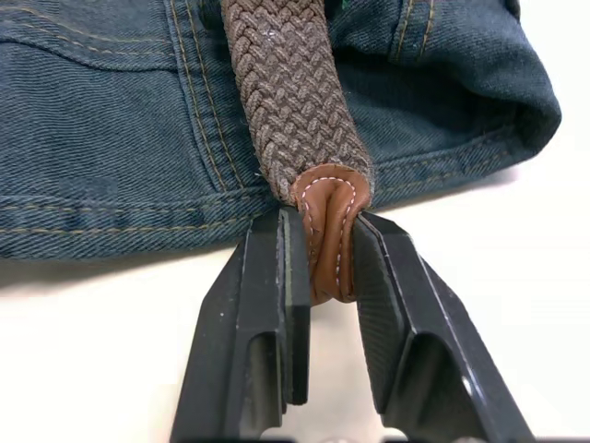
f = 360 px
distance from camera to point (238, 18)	10.7 centimeters
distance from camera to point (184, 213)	10.9 centimeters
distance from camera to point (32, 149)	9.9 centimeters
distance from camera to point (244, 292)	6.3 centimeters
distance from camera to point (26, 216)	9.1 centimeters
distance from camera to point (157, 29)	13.3 centimeters
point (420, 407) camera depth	6.3 centimeters
